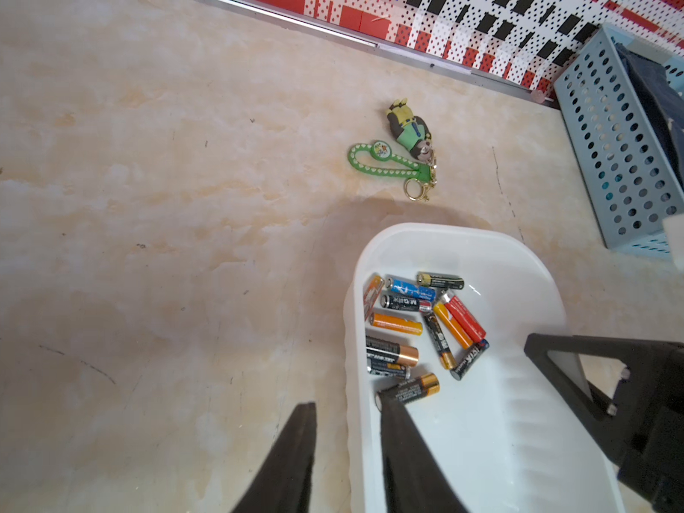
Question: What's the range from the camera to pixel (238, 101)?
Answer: About 273 mm.

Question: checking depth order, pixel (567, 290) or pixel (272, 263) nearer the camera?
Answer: Pixel (272, 263).

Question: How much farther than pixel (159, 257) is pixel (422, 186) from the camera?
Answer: About 93 mm.

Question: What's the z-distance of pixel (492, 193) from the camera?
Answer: About 330 mm.

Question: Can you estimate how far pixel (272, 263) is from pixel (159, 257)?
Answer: About 78 mm.

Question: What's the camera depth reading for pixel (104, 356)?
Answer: About 179 mm.

